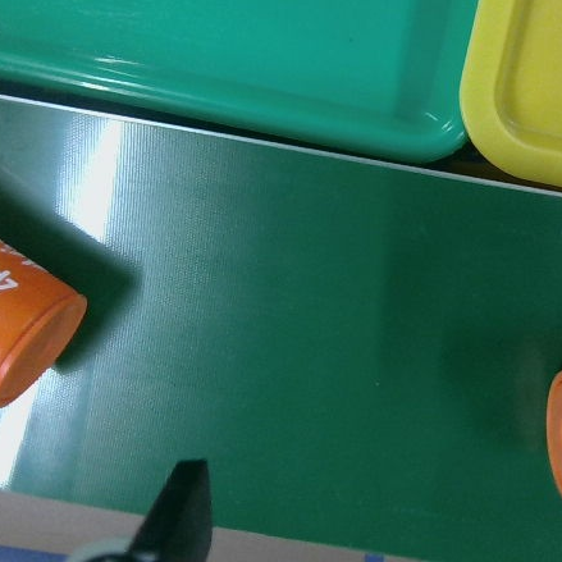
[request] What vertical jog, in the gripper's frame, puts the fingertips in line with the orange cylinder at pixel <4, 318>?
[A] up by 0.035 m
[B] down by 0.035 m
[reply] [A] up by 0.035 m
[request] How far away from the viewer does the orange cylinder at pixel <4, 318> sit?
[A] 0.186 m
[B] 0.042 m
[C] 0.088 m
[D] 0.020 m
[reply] [A] 0.186 m
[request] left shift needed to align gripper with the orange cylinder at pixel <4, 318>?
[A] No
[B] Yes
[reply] [B] Yes
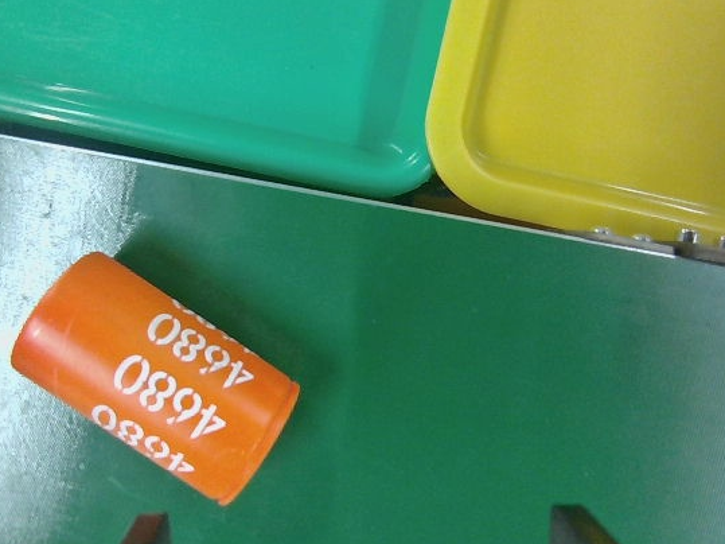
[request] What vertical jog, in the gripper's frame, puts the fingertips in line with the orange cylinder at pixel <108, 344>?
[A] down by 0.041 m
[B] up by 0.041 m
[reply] [B] up by 0.041 m
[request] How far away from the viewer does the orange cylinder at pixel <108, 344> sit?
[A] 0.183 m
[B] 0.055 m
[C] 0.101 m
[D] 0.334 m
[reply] [A] 0.183 m
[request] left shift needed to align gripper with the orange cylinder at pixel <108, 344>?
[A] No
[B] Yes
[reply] [B] Yes
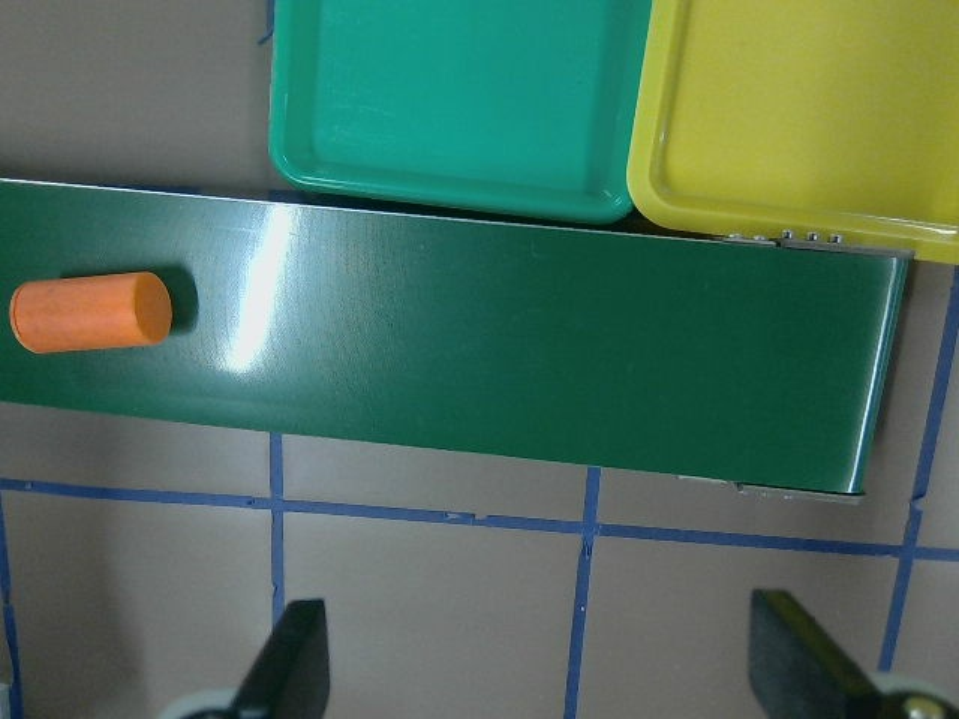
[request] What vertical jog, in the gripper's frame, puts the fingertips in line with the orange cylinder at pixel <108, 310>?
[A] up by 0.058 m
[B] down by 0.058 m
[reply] [A] up by 0.058 m
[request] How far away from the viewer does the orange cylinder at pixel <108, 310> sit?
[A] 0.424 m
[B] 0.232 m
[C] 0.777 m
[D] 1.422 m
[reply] [A] 0.424 m
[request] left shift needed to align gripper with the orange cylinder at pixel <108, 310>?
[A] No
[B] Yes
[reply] [B] Yes
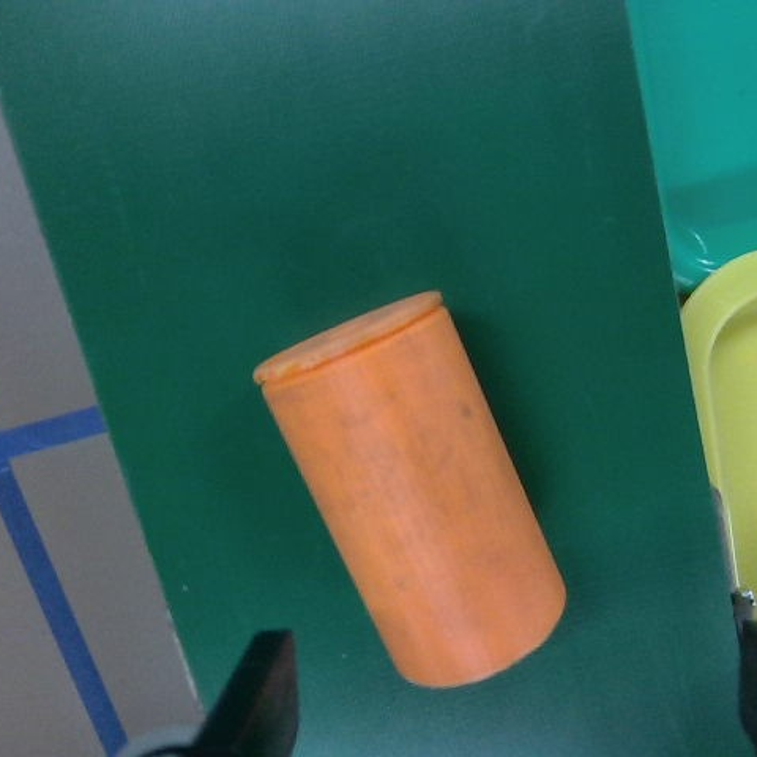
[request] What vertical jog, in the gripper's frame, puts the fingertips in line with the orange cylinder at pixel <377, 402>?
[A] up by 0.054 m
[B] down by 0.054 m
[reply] [A] up by 0.054 m
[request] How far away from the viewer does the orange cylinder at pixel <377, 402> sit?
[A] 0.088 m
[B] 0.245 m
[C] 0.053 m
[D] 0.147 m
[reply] [D] 0.147 m
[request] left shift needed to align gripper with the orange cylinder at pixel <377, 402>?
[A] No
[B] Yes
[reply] [B] Yes
